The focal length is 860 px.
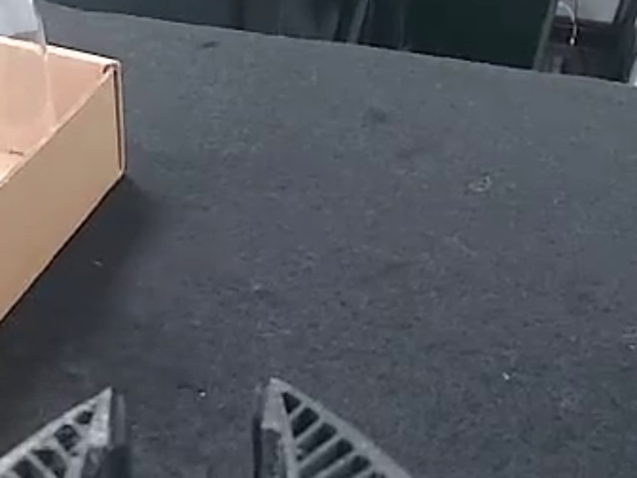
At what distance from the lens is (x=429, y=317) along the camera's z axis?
28.7 cm

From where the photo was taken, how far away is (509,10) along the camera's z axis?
1.133 meters

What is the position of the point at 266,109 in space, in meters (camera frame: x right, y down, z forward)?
(-0.023, -0.057, 0.384)

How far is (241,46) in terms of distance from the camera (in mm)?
427

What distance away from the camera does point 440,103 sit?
39.5cm

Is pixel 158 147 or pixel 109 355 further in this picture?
pixel 158 147

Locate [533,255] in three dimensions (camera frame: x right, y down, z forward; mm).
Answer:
(74, 6, 316)

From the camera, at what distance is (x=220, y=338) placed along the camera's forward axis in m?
0.272

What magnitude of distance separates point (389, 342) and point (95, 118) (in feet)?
0.407

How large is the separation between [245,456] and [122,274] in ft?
0.287

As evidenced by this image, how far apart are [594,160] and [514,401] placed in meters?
0.140

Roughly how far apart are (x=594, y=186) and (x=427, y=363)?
12.2 centimetres

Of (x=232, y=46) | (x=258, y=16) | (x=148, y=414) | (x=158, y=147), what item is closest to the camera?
(x=148, y=414)

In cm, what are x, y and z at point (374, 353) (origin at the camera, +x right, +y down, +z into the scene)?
(1.7, 3.6, 27.2)

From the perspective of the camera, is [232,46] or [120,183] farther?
[232,46]

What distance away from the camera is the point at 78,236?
0.999ft

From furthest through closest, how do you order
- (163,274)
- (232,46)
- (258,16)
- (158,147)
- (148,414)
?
(258,16), (232,46), (158,147), (163,274), (148,414)

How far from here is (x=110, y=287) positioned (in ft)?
0.936

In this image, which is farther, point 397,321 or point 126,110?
point 126,110

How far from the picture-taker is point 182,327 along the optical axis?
0.274 meters

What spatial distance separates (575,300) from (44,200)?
6.97 inches

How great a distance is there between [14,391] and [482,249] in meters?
0.170

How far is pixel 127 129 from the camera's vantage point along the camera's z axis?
36.3 centimetres
